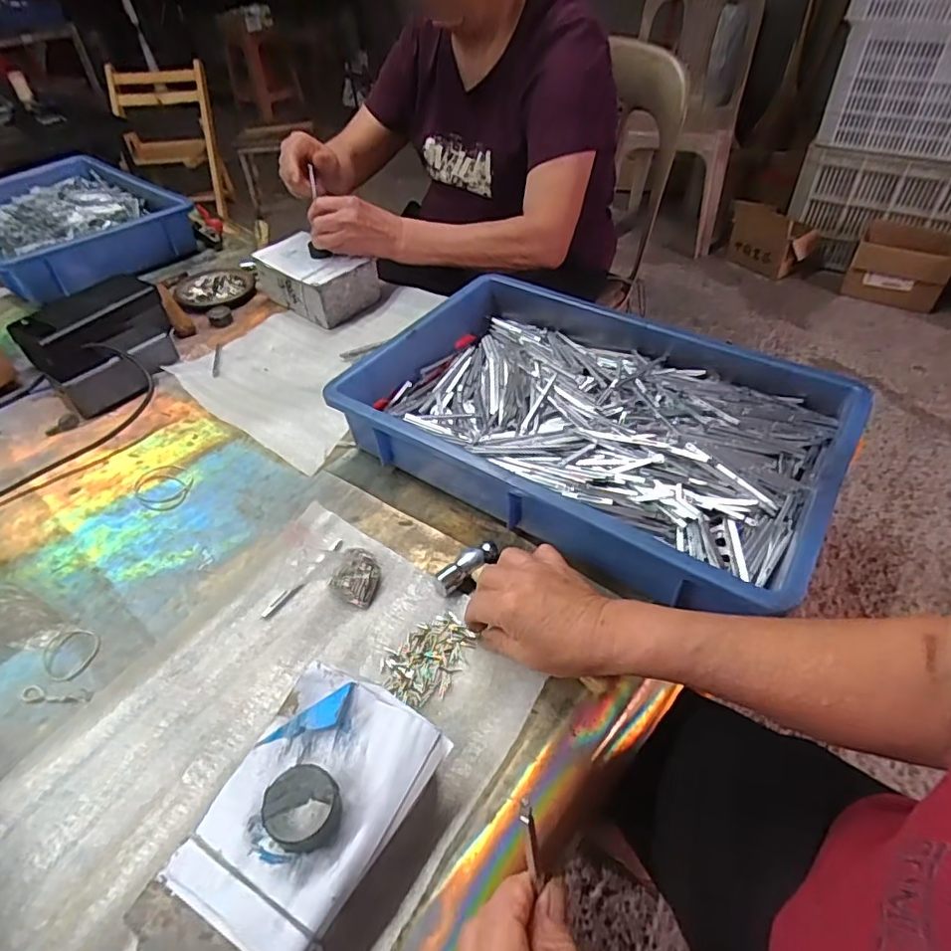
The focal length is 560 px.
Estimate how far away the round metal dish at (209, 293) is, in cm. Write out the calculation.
Edges: (173, 295), (255, 283)
Actual size ≈ 12.2 cm
Size in the image = √((255 − 173)² + (295 − 283)²) = 83 px
Depth = focal length × actual size ÷ size in the image = 560 × 12.2 ÷ 83 = 82.3 cm
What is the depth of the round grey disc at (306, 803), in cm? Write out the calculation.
Edges: (301, 764), (301, 853)
Actual size ≈ 4.9 cm
Size in the image = 853 − 764 = 89 px
Depth = focal length × actual size ÷ size in the image = 560 × 4.9 ÷ 89 = 30.8 cm
